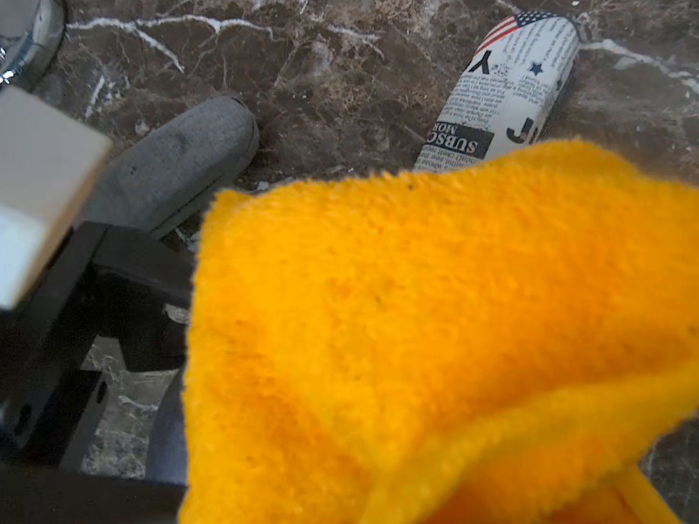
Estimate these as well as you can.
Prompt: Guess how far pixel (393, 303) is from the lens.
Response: Approx. 7.2 cm.

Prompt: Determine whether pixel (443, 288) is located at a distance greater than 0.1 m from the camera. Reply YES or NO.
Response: NO.

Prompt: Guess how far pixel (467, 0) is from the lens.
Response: Approx. 30.1 cm.

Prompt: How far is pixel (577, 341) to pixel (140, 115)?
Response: Approx. 42.8 cm.

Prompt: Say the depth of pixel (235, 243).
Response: Approx. 9.6 cm.

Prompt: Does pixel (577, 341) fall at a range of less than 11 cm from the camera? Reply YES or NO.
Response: YES.

